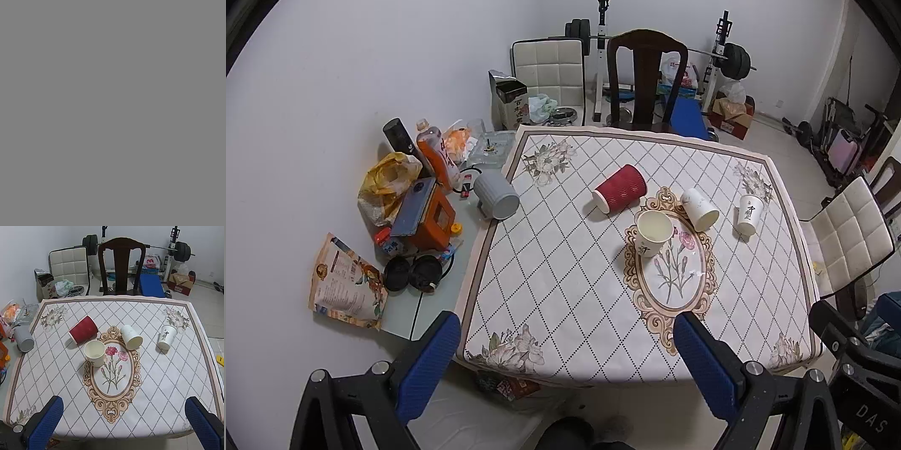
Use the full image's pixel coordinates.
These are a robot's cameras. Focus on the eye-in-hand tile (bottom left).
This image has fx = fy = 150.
**Question:** I'd like to know the width of the cream cup at pixel (x=94, y=353).
**Answer:** Approx. 0.074 m

**Question:** What's the minimum gripper opening that fits around the white paper cup at pixel (x=131, y=337)?
**Answer:** Approx. 0.064 m

**Question:** Who is nearer to the camera, the red ribbed cup at pixel (x=83, y=333) or the table at pixel (x=172, y=407)?
**Answer:** The table

**Question:** What is the true length of the white paper cup at pixel (x=131, y=337), not its size in pixels?
**Answer:** Approx. 0.106 m

